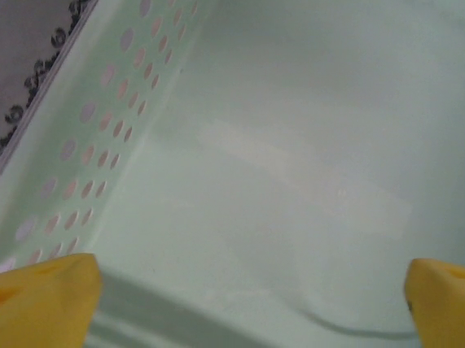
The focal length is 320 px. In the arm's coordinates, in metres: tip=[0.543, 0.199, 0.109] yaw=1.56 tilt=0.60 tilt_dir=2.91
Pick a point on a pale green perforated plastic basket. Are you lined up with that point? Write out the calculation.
Pale green perforated plastic basket: at (254, 191)
Going straight down, the gripper lands at: (229, 236)
Error right in the image ≈ 0.014 m
Error up in the image ≈ 0.025 m
Image right, in the arm's axes = (cos(yaw), sin(yaw)) = (cos(1.56), sin(1.56)) = (0.011, 1.000)
Image up, in the arm's axes = (-sin(yaw), cos(yaw)) = (-1.000, 0.011)
Move = error right × image right + error up × image up = 0.014 × (0.011, 1.000) + 0.025 × (-1.000, 0.011) = (-0.025, 0.014) m
Target = tip + move = (0.543, 0.199) + (-0.025, 0.014) = (0.518, 0.213) m
Distance to move = √((-0.025)² + 0.014²) = 0.029 m
Lined up (within 0.02 m)? 0.029 ≥ 0.02, so no
